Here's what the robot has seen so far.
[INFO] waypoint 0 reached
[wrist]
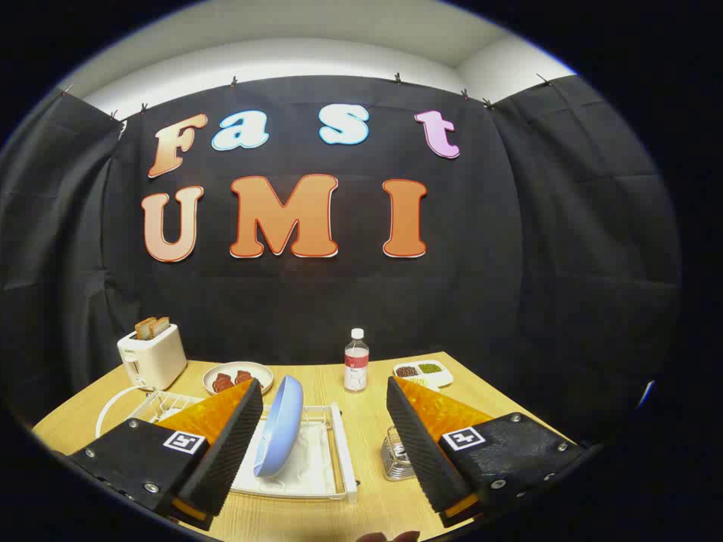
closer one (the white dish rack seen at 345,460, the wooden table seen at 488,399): the white dish rack
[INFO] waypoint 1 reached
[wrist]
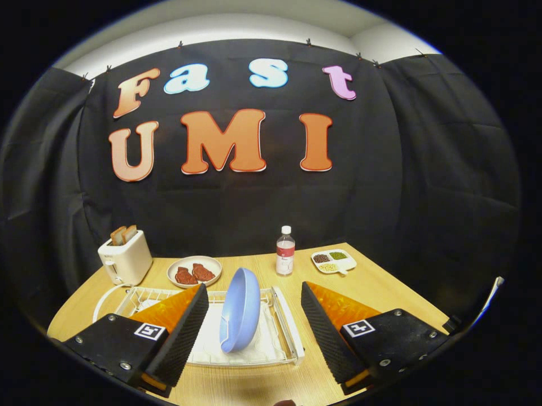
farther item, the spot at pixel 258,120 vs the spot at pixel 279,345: the spot at pixel 258,120
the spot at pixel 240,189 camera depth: 741 millimeters
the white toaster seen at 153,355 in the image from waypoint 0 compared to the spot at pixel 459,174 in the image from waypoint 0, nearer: the white toaster seen at 153,355 in the image from waypoint 0
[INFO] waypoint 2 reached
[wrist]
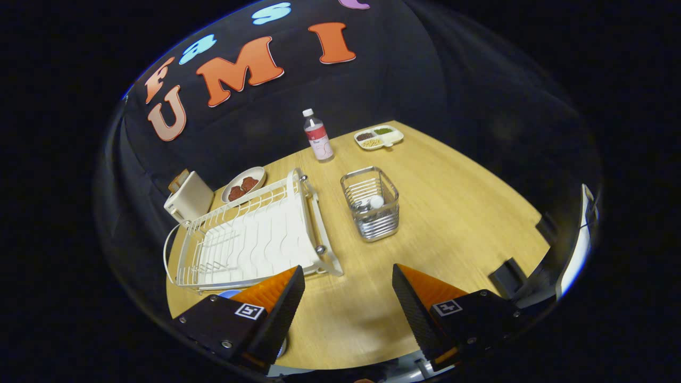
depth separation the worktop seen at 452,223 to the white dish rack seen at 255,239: 104 millimeters
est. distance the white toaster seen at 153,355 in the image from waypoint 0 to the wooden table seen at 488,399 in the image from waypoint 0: 820 millimeters
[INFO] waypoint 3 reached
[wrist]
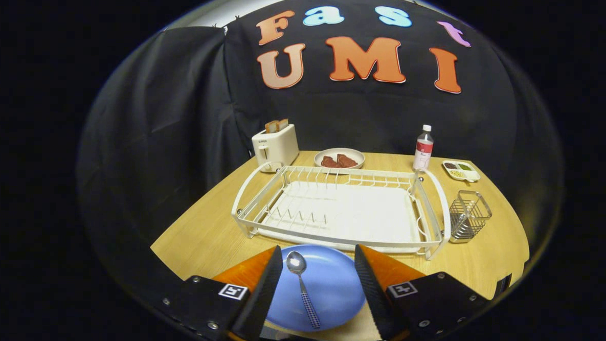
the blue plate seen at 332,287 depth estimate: 198 millimeters
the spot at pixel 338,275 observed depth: 218 millimeters
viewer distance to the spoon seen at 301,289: 201 millimeters
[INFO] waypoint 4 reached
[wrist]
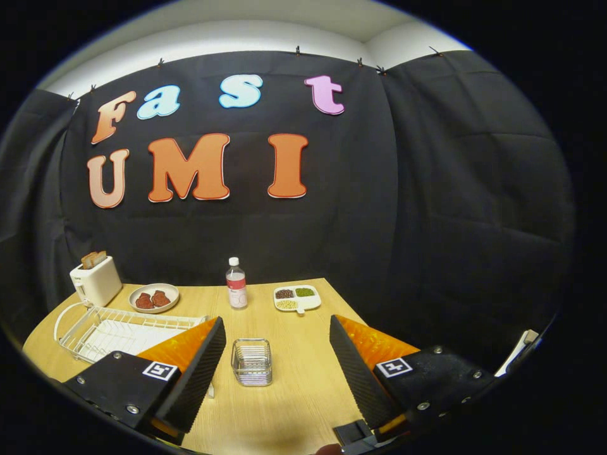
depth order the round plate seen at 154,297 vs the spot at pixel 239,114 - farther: the spot at pixel 239,114
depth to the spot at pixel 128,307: 455 millimeters
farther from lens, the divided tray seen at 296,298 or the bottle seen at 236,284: the divided tray
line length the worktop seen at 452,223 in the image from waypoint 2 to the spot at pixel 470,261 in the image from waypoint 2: 87 millimeters
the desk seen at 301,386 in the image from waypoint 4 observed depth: 288 millimeters
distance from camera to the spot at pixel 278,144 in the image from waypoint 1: 721 millimeters
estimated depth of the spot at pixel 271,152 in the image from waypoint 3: 574 millimeters
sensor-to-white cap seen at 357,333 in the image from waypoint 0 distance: 544 millimeters
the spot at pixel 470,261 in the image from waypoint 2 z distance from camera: 192 millimeters
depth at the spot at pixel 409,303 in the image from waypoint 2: 88 millimeters
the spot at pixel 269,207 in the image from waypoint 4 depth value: 792 millimeters
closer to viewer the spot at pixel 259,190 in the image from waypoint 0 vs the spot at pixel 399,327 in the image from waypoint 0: the spot at pixel 259,190 in the image from waypoint 0
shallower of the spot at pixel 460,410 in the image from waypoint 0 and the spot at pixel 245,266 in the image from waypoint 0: the spot at pixel 460,410 in the image from waypoint 0
